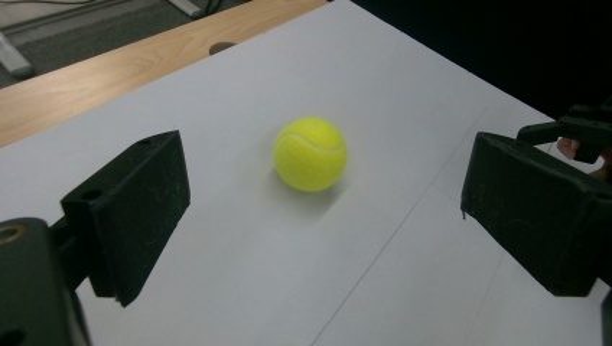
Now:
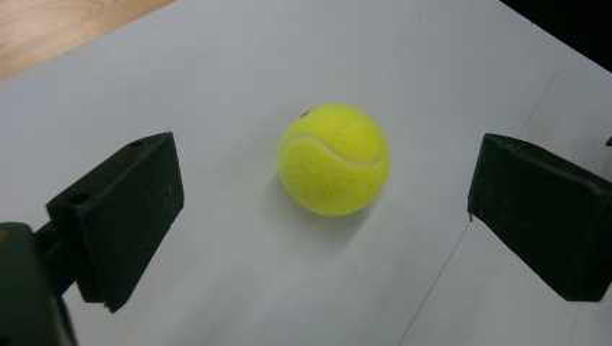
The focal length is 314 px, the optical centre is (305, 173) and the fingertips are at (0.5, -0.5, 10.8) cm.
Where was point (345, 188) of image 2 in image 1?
[315, 165]
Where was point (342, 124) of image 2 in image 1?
[313, 125]
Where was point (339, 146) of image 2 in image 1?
[311, 138]
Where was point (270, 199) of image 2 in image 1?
[267, 185]
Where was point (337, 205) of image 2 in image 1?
[310, 179]
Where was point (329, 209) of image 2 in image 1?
[306, 184]
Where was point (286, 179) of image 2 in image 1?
[278, 164]
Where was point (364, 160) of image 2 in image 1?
[327, 147]
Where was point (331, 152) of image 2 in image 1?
[306, 142]
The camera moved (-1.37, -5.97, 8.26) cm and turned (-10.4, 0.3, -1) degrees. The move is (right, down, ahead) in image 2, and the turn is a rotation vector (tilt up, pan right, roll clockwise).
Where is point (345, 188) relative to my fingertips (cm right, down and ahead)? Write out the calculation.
In image 1: (315, 165)
Lens distortion: small
With the camera's turn undone = (315, 165) rotated by (10.4, -0.3, 1) degrees = (314, 107)
Disparity in y = 107 - 188 = -81 px
Pixels from centre = 107 - 173 = -66 px
Depth = (focal length * move down - pixels from centre * move ahead) / disparity = (314 * (-5.97) - (-66) * 8.26) / (-81) = (-1874.58 - (-545.16)) / (-81) = -1329.42 / (-81) = 16.4 cm
Right of the camera = (x - centre x) * depth / focal length = (345 - 305) * 16.4 / 314 = 2.1 cm
Down from the camera = (y - centre y) * depth / focal length = (188 - 173) * 16.4 / 314 = 0.8 cm
Offset = (right, down, depth) - fingertips = (2.1, 0.8, 16.4) - (0.5, -0.5, 10.8) = (1.6, 1.3, 5.6) cm
Would the fingertips close on that exact spot? no
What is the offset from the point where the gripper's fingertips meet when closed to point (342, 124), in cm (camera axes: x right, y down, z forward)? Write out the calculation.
In image 1: (313, 125)
Lens distortion: small
With the camera's turn undone = (313, 125) rotated by (10.4, -0.3, 1) degrees = (313, 64)
Disparity in y = 64 - 124 = -60 px
Pixels from centre = 64 - 173 = -109 px
Depth = (focal length * move down - pixels from centre * move ahead) / disparity = (314 * (-5.97) - (-109) * 8.26) / (-60) = (-1874.58 - (-900.34)) / (-60) = -974.24 / (-60) = 16.2 cm
Right of the camera = (x - centre x) * depth / focal length = (342 - 305) * 16.2 / 314 = 1.9 cm
Down from the camera = (y - centre y) * depth / focal length = (124 - 173) * 16.2 / 314 = -2.5 cm
Offset = (right, down, depth) - fingertips = (1.9, -2.5, 16.2) - (0.5, -0.5, 10.8) = (1.4, -2.0, 5.4) cm
Would the fingertips close on that exact spot? no
